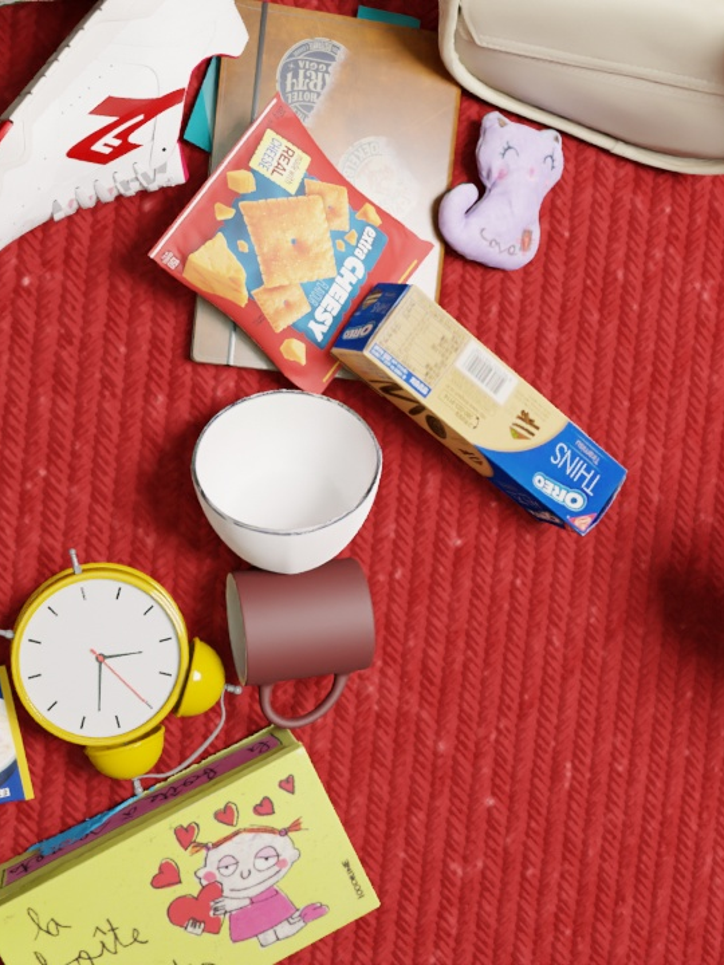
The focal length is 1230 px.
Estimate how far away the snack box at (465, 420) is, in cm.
79.9
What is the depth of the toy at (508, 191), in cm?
81.8
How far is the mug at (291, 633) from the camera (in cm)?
79.1
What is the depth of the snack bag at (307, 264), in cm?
77.5
